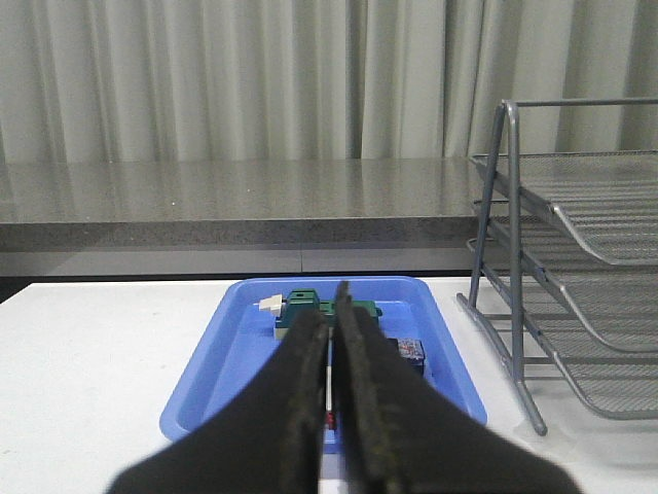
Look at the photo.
### Estimate the camera's range to the spot at pixel (154, 447). (in inches)
17

### Range to the spot at pixel (174, 471), in inches?
2

### From the camera, how far is the spot at pixel (11, 276), in inches?
31

### If you measured from the camera, would the spot at pixel (465, 223) or the spot at pixel (271, 117) be closer?
spot at pixel (465, 223)

### Give me the range from the camera to the spot at pixel (411, 323). (in inches)
24

### What's the spatial distance between the spot at pixel (271, 117) and the spot at pixel (174, 471), in inches?
50

